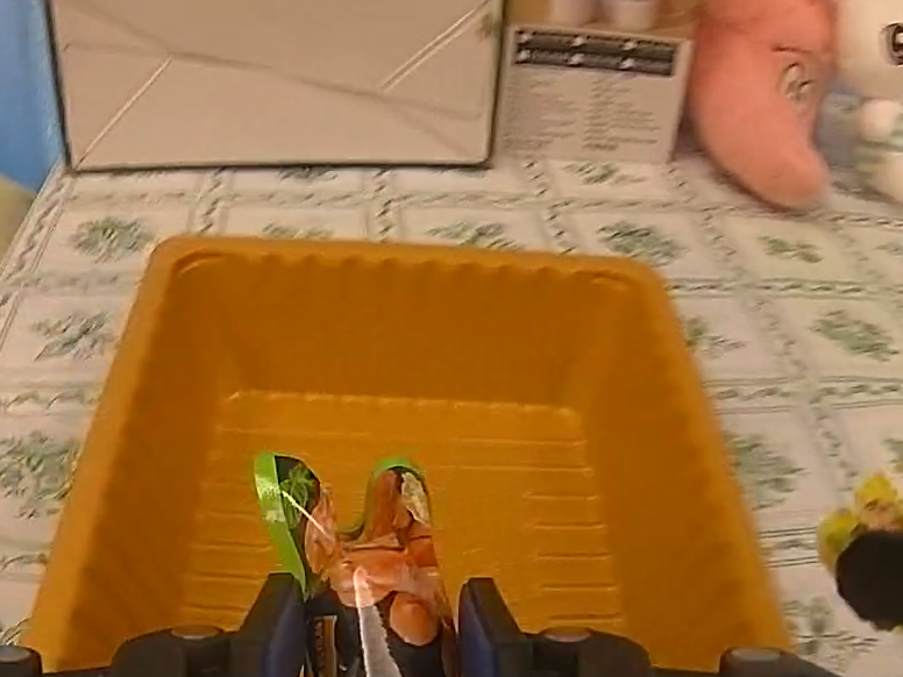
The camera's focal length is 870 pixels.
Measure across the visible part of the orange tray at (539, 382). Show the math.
True span ≈ 21.3 cm
Edge pixels: (81, 453), (724, 451)
Apparent span = √((724 - 81)² + (453 - 451)²) = 643 px
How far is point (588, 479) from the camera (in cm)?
35.3
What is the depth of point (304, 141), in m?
0.522
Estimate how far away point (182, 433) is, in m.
0.326
